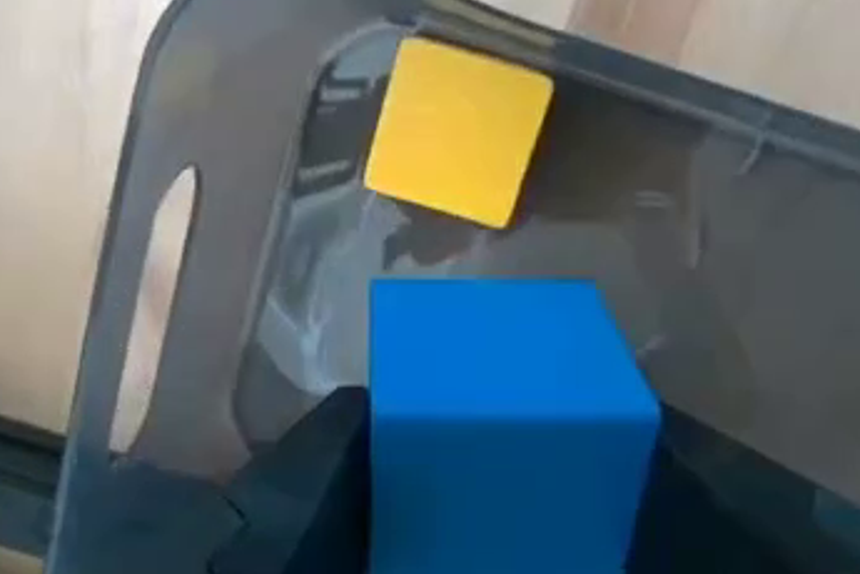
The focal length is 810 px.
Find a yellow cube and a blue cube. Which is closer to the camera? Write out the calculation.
Yellow cube: pixel (462, 128), depth ~ 15.5 cm
Blue cube: pixel (504, 393), depth ~ 9.0 cm
Compare the depths: 9.0 < 15.5
Answer: blue cube
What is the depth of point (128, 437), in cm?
22.2
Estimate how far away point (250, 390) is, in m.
0.214
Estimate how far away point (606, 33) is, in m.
0.179
